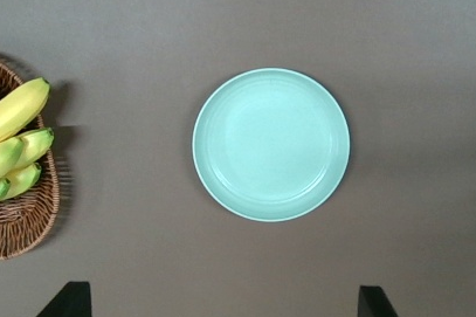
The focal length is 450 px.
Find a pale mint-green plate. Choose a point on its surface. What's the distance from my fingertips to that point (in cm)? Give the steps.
Where the fingertips would meet: at (225, 312), depth ≈ 16.4 cm
Pale mint-green plate: at (269, 132), depth ≈ 59.3 cm
Forward = object depth - fingertip depth = 59.3 - 16.4 = 42.9 cm
Right of the fingertips ≈ 3.1 cm
Down from the fingertips ≈ -7.3 cm
Straight-line distance = √(forward² + right² + down²) = √(42.9² + 3.1² + (-7.3)²) = 43.6 cm
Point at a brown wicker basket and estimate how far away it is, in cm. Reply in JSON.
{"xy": [1, 232], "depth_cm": 61.1}
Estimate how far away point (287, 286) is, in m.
0.643
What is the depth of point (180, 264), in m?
0.637
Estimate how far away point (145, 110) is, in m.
0.591
